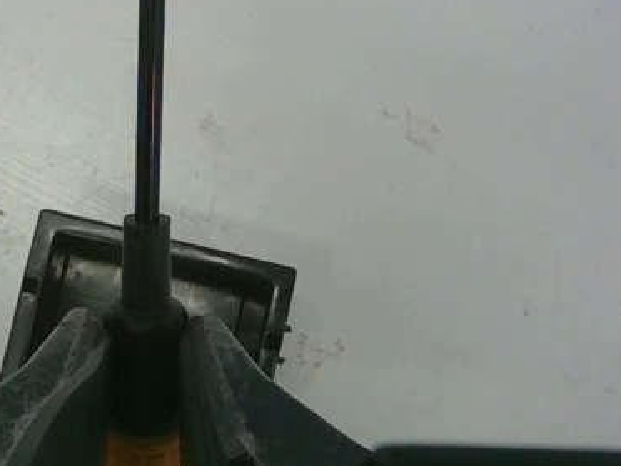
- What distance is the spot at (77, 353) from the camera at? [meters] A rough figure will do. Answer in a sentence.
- The spot at (77, 353) lies at roughly 0.11 meters from the camera.
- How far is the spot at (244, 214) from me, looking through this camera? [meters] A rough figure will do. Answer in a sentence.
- In this image, the depth of the spot at (244, 214) is roughly 0.41 meters.
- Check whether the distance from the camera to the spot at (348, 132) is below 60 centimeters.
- Yes
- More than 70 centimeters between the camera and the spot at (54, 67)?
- No
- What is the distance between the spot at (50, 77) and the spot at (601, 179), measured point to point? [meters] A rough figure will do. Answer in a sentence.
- In the real scene, the spot at (50, 77) and the spot at (601, 179) are separated by 0.32 meters, point to point.
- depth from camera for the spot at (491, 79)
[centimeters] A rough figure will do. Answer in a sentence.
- From where the picture was taken, the spot at (491, 79) is about 45 centimeters away.
